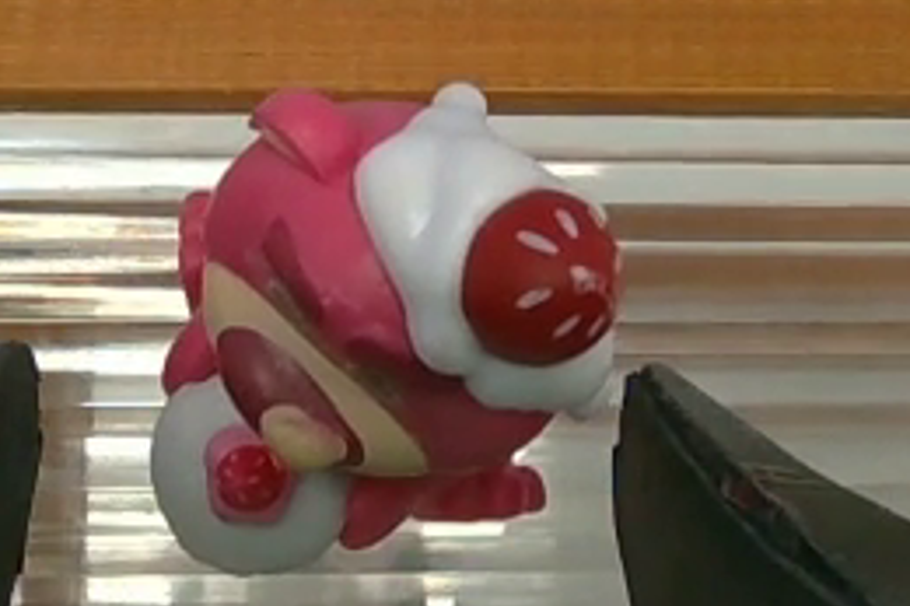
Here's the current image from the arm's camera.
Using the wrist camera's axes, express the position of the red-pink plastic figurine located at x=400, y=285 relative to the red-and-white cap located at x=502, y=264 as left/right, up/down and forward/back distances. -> 0.008 m left, 0.002 m down and 0.004 m forward
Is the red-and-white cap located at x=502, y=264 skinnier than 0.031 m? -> yes
